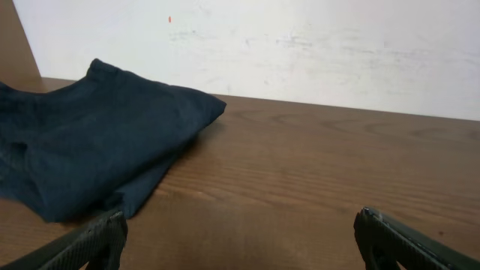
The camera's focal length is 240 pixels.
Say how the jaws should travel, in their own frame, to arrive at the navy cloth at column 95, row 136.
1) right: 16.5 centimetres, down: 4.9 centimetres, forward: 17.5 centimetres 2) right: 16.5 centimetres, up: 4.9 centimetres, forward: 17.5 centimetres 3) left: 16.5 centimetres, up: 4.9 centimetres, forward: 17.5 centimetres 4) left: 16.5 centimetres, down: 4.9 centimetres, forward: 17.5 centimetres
4
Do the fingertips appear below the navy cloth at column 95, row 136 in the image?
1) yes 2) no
1
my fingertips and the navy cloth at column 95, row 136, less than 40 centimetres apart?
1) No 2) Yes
2
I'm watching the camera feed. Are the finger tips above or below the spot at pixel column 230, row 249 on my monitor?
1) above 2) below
1
